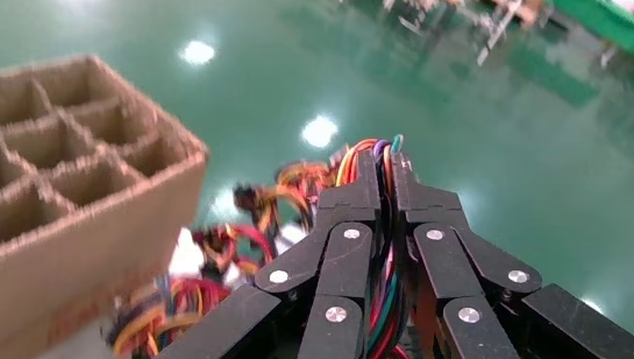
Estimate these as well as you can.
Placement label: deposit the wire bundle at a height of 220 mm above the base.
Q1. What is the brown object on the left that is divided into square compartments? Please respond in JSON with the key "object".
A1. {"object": "cardboard box with dividers"}

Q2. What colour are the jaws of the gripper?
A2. Black

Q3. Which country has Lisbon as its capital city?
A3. Lisbon is the capital city of Portugal.

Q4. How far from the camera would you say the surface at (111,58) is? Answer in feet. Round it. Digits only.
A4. 8

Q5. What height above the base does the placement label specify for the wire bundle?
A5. The placement label specifies a height of 220 mm above the base.

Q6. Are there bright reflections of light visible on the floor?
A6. Yes, bright reflections of light are visible on the floor.

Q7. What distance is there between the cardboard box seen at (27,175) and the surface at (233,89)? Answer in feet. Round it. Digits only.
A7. 7

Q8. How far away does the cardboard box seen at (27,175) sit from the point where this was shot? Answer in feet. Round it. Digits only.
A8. 2

